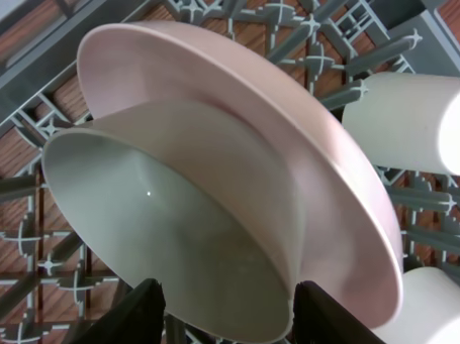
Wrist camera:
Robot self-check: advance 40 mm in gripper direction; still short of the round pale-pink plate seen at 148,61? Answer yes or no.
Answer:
Yes.
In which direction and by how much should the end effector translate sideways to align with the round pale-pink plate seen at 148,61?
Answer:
32 mm to the left.
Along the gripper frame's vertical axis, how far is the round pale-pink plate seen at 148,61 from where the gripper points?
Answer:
60 mm up.
